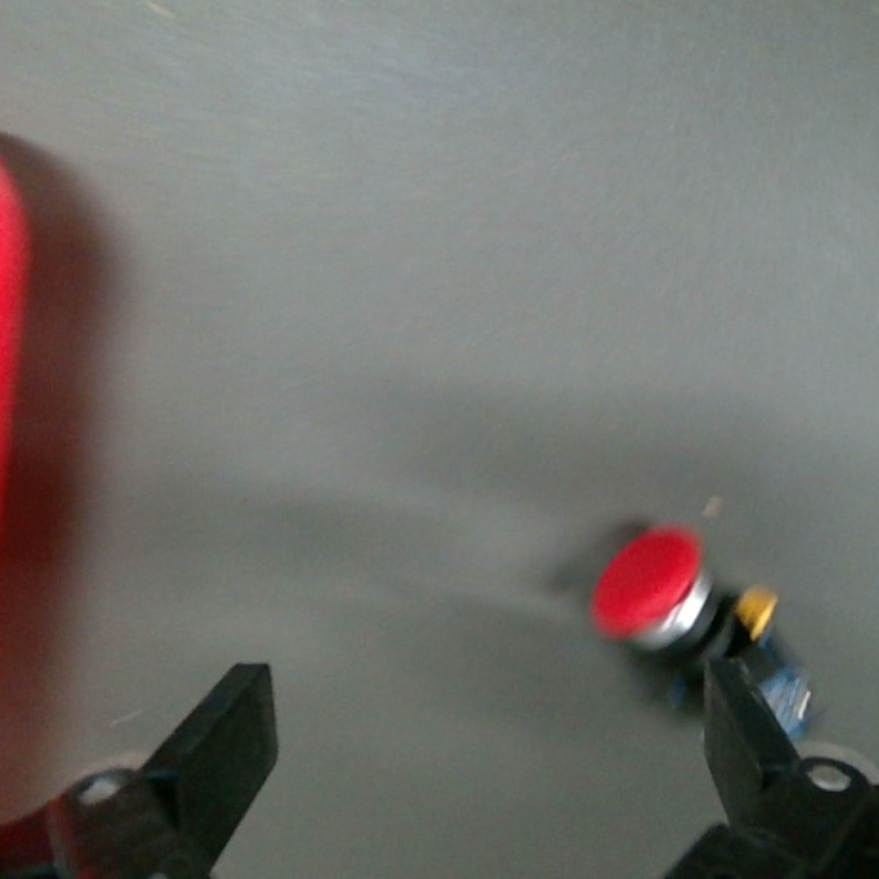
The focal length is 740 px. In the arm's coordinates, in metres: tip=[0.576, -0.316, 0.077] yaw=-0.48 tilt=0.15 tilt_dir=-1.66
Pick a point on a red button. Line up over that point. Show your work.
Red button: pixel (651, 585)
Where the gripper would land: (493, 564)
Gap right in the image ≈ 0.046 m
Gap up in the image ≈ 0.004 m
Image right, in the arm's axes = (cos(yaw), sin(yaw)) = (cos(-0.48), sin(-0.48)) = (0.887, -0.462)
Image up, in the arm's axes = (-sin(yaw), cos(yaw)) = (0.462, 0.887)
Move = gap right · image right + gap up · image up = 0.046 · (0.887, -0.462) + 0.004 · (0.462, 0.887) = (0.043, -0.018) m
Target = tip + move = (0.576, -0.316) + (0.043, -0.018) = (0.619, -0.334) m
Distance to move = √(0.043² + (-0.018)²) = 0.047 m
Lined up before moving (within 0.02 m)? 0.047 ≥ 0.02, so no
